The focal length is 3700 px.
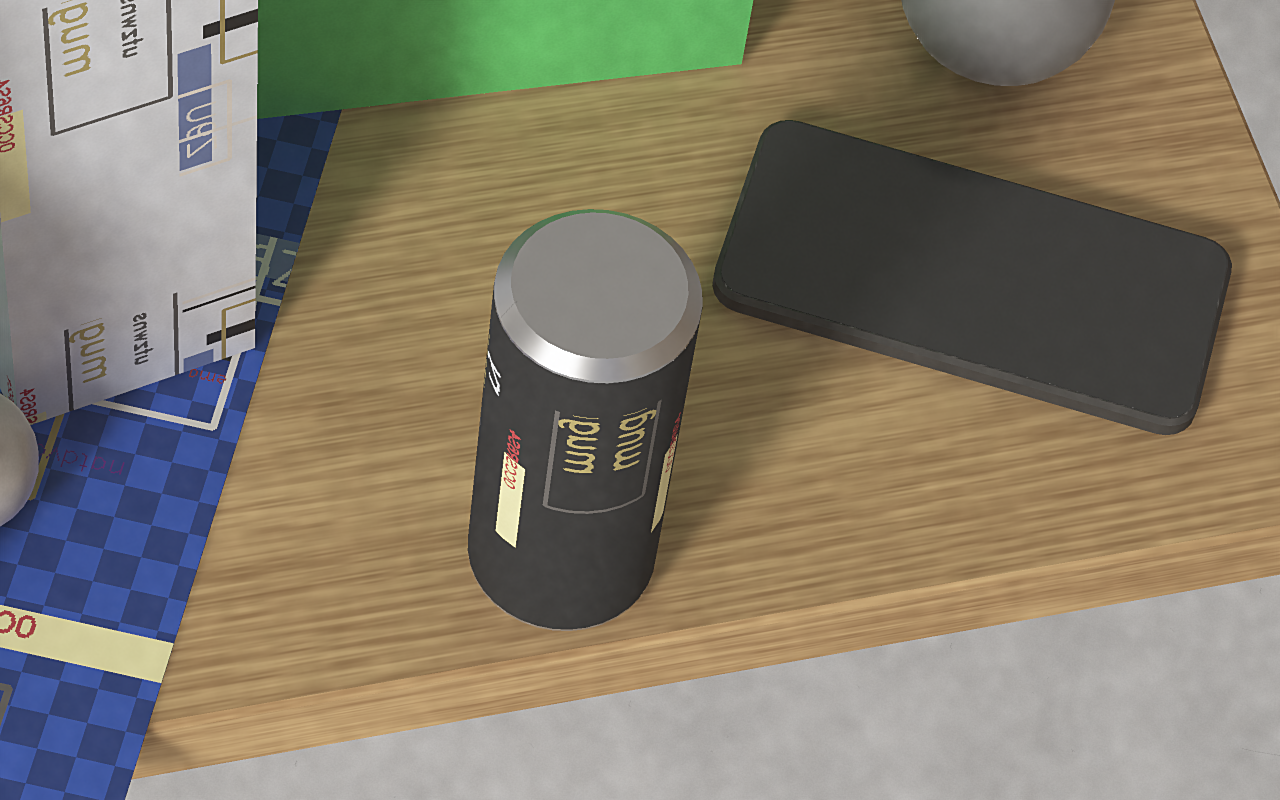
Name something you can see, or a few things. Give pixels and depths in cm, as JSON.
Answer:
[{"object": "phone", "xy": [974, 276], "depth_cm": 110.2}]

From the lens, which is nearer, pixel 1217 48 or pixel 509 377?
pixel 509 377

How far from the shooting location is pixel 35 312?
1.007 metres

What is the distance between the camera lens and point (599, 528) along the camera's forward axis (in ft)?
3.226

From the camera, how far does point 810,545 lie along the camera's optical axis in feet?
3.462

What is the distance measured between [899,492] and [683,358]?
152 mm

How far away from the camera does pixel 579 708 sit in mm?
2011

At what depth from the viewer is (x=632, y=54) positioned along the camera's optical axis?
3.713 feet

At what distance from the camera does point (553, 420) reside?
0.941 metres

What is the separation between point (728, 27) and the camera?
1.130 metres

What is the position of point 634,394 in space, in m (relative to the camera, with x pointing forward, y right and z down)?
(0.931, -0.001, -0.001)

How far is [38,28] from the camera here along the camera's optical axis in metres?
0.910

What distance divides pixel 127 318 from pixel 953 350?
24.1 cm

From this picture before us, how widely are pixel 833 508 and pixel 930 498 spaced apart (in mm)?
29

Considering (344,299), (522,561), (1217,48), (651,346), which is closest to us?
(651,346)

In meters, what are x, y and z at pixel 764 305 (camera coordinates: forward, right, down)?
(1.090, 0.037, -0.028)

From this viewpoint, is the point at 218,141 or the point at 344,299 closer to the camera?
the point at 218,141

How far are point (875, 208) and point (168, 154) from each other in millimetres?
238
